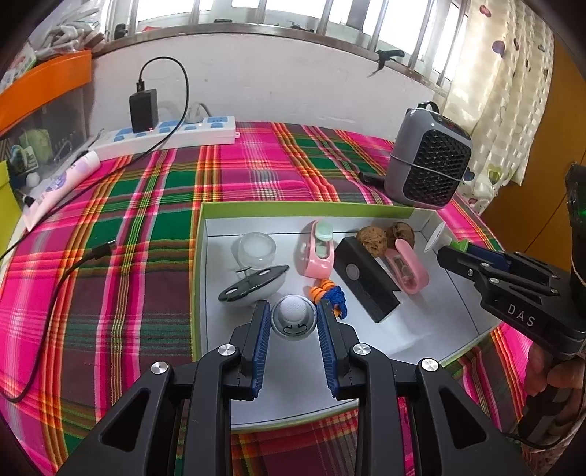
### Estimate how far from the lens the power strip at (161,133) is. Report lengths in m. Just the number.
0.260

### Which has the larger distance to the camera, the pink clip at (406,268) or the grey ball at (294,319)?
pink clip

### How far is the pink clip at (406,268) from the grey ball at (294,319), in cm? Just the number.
12.2

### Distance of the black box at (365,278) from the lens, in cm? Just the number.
15.2

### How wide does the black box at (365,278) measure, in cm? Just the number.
2.9

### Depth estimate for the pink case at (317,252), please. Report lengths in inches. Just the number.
6.5

